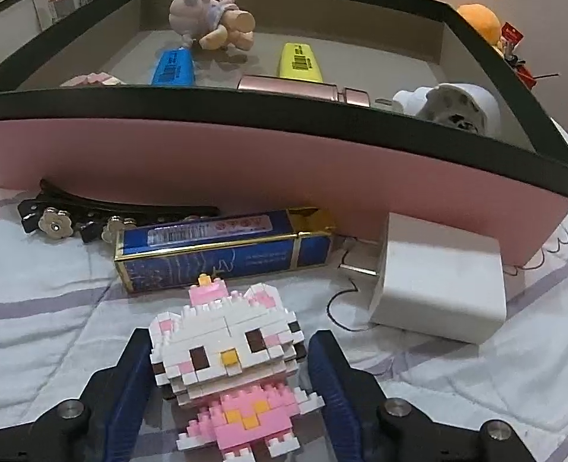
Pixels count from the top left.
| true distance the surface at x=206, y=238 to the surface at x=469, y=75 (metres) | 0.222 |
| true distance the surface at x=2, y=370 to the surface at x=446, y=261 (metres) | 0.168 |
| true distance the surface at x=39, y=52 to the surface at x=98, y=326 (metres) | 0.173 |
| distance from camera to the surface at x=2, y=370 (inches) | 3.8 |
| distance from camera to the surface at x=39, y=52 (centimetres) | 16.7 |
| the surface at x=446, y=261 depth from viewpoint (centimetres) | 12.5 |
